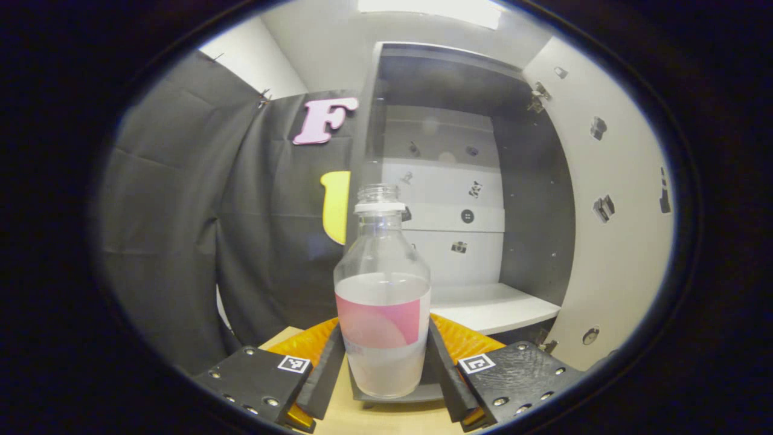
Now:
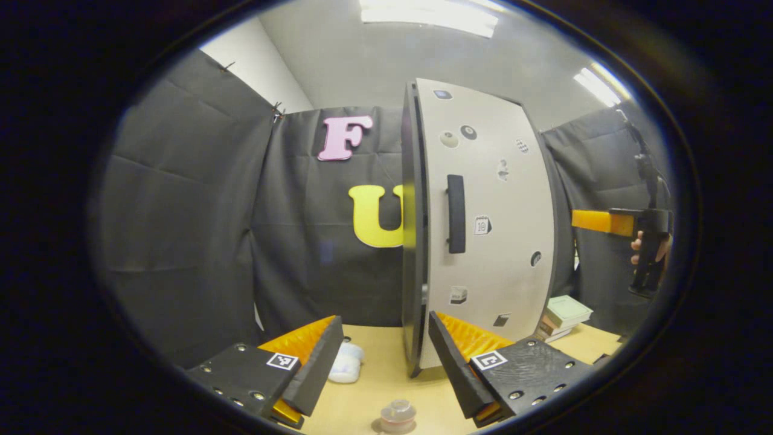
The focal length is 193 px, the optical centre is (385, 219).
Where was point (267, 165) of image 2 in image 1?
[243, 151]
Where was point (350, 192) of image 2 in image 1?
[322, 179]
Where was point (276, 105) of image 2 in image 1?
[264, 92]
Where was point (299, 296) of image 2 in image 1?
[264, 296]
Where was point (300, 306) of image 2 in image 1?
[265, 306]
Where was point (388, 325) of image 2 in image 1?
hidden
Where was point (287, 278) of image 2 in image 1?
[251, 275]
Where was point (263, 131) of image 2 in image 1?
[244, 117]
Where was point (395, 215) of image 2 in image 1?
hidden
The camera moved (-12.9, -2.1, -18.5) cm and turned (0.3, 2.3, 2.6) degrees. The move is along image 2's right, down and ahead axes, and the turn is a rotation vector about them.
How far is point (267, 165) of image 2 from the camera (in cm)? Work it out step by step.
In image 1: (243, 151)
Lens distortion: too large to triangulate
Depth by eye ~ 91.6 cm
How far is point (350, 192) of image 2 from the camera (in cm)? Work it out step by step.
In image 1: (322, 179)
Lens distortion: too large to triangulate
Depth by eye ~ 92.4 cm
